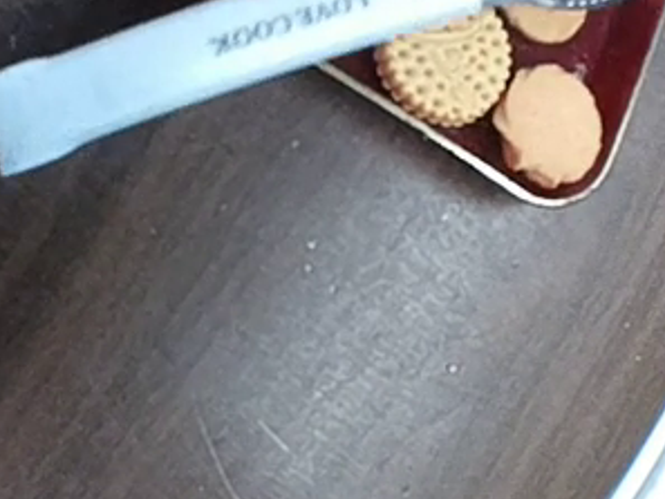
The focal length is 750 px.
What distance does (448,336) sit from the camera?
0.853ft

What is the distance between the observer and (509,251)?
0.267 m

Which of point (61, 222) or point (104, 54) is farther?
point (61, 222)

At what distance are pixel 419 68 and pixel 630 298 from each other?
0.129 meters

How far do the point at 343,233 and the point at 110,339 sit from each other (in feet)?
0.269

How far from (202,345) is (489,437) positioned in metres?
0.112

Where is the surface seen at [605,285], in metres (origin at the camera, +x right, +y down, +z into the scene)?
(0.107, 0.014, 0.281)

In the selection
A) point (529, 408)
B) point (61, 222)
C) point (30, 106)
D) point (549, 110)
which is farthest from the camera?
point (529, 408)

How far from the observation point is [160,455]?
0.230m

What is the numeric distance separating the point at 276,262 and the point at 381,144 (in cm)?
5.3

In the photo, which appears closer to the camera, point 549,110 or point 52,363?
point 52,363

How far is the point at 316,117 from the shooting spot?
0.794 ft

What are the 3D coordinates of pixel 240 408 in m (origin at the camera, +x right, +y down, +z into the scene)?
(-0.029, 0.051, 0.238)

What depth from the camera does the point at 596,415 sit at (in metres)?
0.283

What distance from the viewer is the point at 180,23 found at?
17.1 centimetres

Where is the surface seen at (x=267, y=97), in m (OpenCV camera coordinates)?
(-0.020, -0.049, 0.236)

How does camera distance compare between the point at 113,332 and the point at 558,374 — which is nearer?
the point at 113,332

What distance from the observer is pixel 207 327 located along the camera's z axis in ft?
0.765

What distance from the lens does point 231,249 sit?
0.235 m

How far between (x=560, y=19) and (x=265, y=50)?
0.438 ft

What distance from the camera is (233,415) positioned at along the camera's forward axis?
0.778 ft

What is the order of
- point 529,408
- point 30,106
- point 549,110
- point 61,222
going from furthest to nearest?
point 529,408
point 549,110
point 61,222
point 30,106

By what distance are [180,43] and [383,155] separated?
97mm
